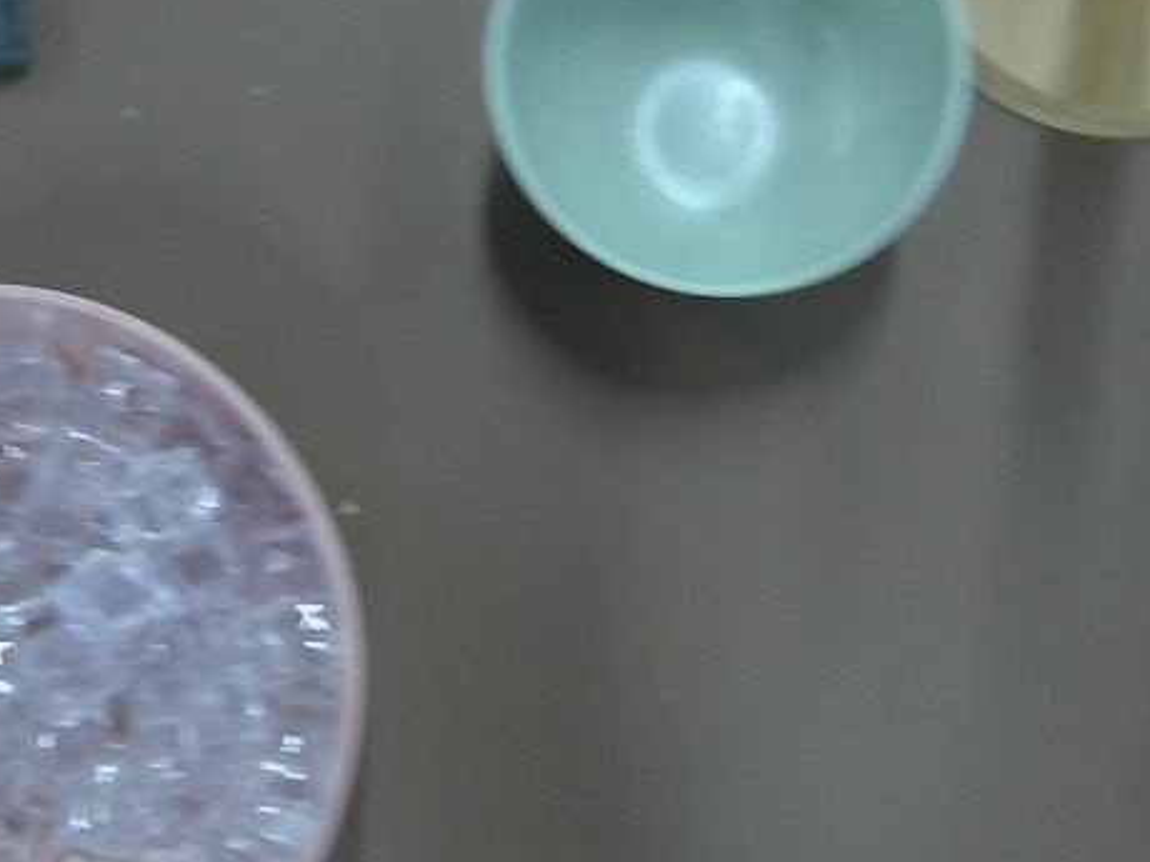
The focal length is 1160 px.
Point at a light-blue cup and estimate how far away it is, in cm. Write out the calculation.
Location: (728, 51)
Endpoints: (483, 67), (971, 67)
Apparent size = 971 - 483 = 488 px
Real size ≈ 13.6 cm
Distance from the camera = focal length · real size / apparent size = 1160 · 13.6 / 488 = 32.3 cm
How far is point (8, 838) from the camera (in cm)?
32.6
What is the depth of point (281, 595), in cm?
32.4
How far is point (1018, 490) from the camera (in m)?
0.346
